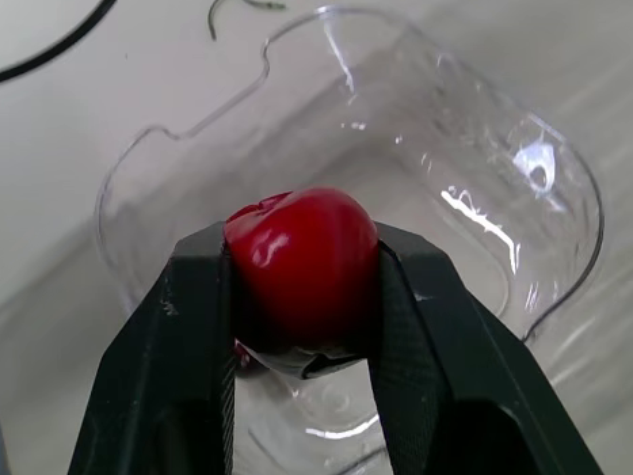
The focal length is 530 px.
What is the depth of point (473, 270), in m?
0.221
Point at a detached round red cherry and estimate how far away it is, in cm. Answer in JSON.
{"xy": [302, 244], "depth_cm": 7.6}
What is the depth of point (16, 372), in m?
0.275
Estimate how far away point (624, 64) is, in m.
0.236
